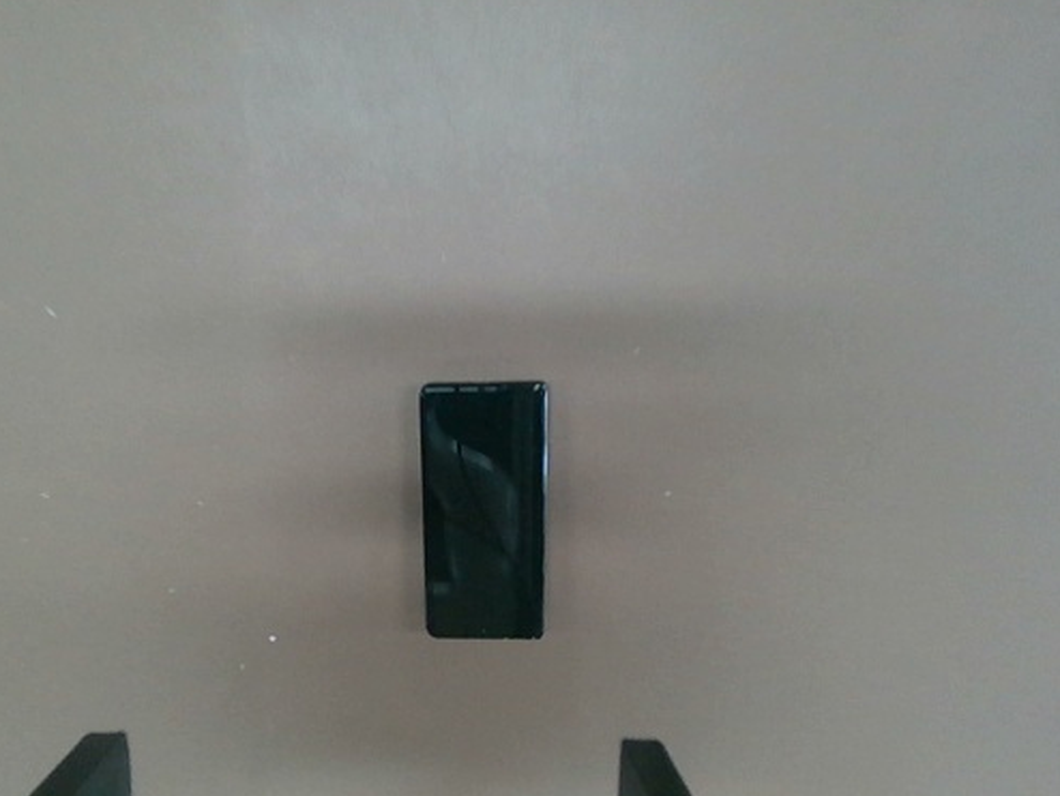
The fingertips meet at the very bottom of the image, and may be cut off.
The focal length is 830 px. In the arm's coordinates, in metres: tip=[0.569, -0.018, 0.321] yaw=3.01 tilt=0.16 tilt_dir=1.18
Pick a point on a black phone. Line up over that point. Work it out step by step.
Black phone: pixel (483, 430)
Going straight down, the gripper lands at: (436, 413)
Offset right in the picture: about 0.025 m
Offset up in the picture: about -0.010 m
Picture right, in the arm's axes = (cos(yaw), sin(yaw)) = (cos(3.01), sin(3.01)) = (-0.991, 0.131)
Picture up, in the arm's axes = (-sin(yaw), cos(yaw)) = (-0.131, -0.991)
Move = offset right * picture right + offset up * picture up = 0.025 * (-0.991, 0.131) + (-0.010) * (-0.131, -0.991) = (-0.023, 0.013) m
Target = tip + move = (0.569, -0.018) + (-0.023, 0.013) = (0.546, -0.005) m
Distance to move = sqrt((-0.023)^2 + 0.013^2) = 0.026 m
Lined up before the move (within 0.02 m)? 0.026 >= 0.02, so no
